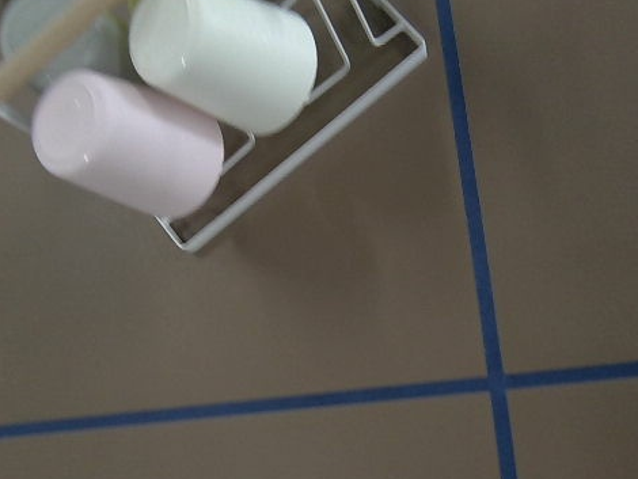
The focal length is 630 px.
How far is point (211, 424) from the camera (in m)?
0.448
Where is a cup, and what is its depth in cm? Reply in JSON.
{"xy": [113, 136], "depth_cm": 32.1}
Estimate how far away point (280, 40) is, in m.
0.343
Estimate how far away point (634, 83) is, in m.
0.410
